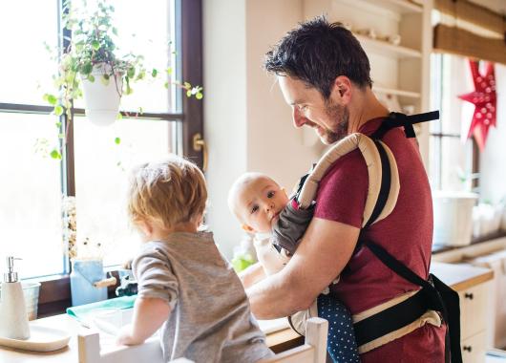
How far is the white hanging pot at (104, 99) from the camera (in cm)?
170.1
